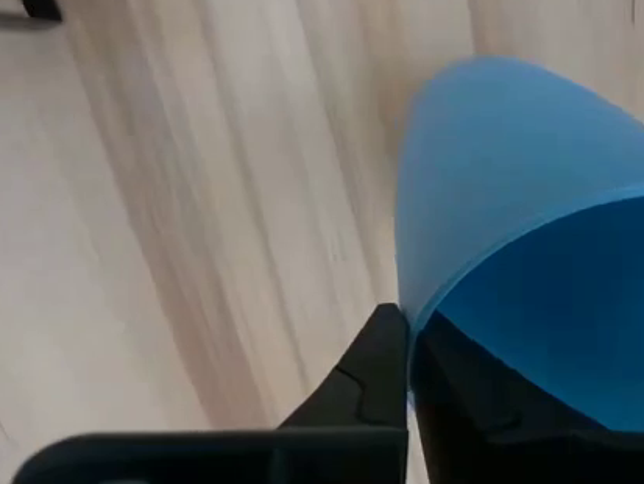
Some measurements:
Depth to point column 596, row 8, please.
16.8 centimeters
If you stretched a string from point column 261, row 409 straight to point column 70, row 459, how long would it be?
21.0 centimeters
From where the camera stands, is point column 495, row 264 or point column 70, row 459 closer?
Point column 70, row 459
